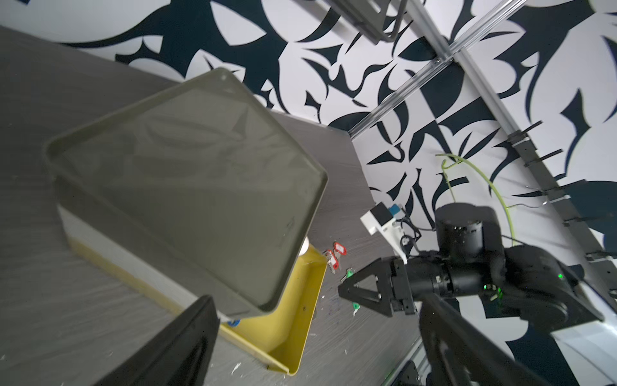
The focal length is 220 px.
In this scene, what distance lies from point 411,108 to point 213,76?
0.75m

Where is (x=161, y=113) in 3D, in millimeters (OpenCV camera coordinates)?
(-143, -64, 200)

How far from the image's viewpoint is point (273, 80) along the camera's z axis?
1.981 feet

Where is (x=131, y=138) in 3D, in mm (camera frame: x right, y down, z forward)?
(-150, -36, 175)

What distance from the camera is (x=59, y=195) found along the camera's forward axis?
0.17m

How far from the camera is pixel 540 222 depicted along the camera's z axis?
0.57 meters

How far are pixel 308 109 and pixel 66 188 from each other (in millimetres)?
673

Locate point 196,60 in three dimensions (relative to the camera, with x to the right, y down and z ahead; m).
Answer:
(-0.264, -0.262, 0.479)

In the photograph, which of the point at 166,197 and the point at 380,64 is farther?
the point at 380,64

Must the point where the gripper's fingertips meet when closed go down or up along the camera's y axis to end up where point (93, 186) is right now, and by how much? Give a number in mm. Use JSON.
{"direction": "up", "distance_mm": 50}

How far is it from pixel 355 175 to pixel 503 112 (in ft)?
1.51

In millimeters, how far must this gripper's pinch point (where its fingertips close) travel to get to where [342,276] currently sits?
502

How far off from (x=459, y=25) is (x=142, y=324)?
0.97 meters

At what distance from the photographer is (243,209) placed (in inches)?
8.50

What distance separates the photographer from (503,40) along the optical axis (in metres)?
0.62

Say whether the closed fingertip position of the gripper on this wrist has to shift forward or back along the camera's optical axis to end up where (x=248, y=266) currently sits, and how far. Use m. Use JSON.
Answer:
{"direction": "forward", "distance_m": 0.101}

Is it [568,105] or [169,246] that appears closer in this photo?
[169,246]

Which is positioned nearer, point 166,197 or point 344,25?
point 166,197

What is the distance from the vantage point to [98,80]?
37.0 centimetres

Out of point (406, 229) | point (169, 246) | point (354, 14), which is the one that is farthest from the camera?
point (406, 229)

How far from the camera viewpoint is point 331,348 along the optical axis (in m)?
0.46

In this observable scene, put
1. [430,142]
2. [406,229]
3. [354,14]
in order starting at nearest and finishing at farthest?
[354,14] < [430,142] < [406,229]

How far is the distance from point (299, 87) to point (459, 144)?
0.54 m

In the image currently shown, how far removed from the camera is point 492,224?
0.848 feet

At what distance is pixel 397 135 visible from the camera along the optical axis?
2.794 feet

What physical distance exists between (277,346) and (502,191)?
705mm

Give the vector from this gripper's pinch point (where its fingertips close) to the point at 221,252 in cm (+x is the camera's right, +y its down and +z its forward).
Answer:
(-8.1, 0.3, 9.1)
